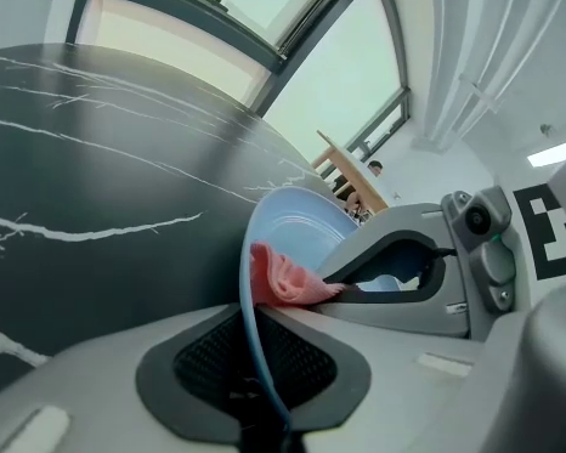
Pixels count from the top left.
Compute the depth of the pink cloth @ (x=282, y=278) in camera coordinates. Reply in plain English. -> The pink cloth @ (x=282, y=278) sits about 11.7 centimeters away.
Compute the depth of the surface at (x=307, y=210) in camera coordinates. Reply in plain English. -> The surface at (x=307, y=210) sits about 20.4 centimeters away.
Compute the depth of the surface at (x=202, y=272) in camera coordinates. Reply in plain English. -> The surface at (x=202, y=272) sits about 11.0 centimeters away.
Compute the depth of the pale blue plate @ (x=304, y=233) in camera coordinates. Reply in plain English. -> The pale blue plate @ (x=304, y=233) sits about 19.8 centimeters away.
Compute the depth of the surface at (x=289, y=68) in camera coordinates. Reply in plain English. -> The surface at (x=289, y=68) sits about 77.5 centimeters away.
Compute the depth of the surface at (x=368, y=321) in camera coordinates. Reply in plain English. -> The surface at (x=368, y=321) sits about 10.3 centimeters away.
